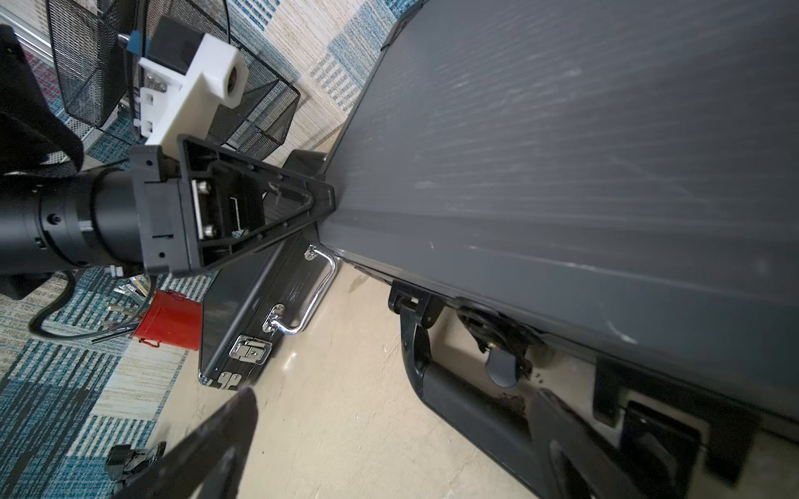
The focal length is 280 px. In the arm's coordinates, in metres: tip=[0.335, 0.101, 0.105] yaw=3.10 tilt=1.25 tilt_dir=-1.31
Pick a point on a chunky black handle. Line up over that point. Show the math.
Chunky black handle: pixel (467, 401)
Going straight down, the gripper lands at: (497, 434)
Error right in the image ≈ -0.013 m
Error up in the image ≈ 0.014 m
Image right, in the arm's axes = (cos(yaw), sin(yaw)) = (cos(3.10), sin(3.10)) = (-0.999, 0.042)
Image up, in the arm's axes = (-sin(yaw), cos(yaw)) = (-0.042, -0.999)
Move = error right * image right + error up * image up = -0.013 * (-0.999, 0.042) + 0.014 * (-0.042, -0.999) = (0.012, -0.015) m
Target = tip + move = (0.335, 0.101) + (0.012, -0.015) = (0.347, 0.086) m
Length of the move = sqrt(0.012^2 + (-0.015)^2) = 0.019 m
Lined up to begin with (within 0.02 m)? 0.019 < 0.02, so yes
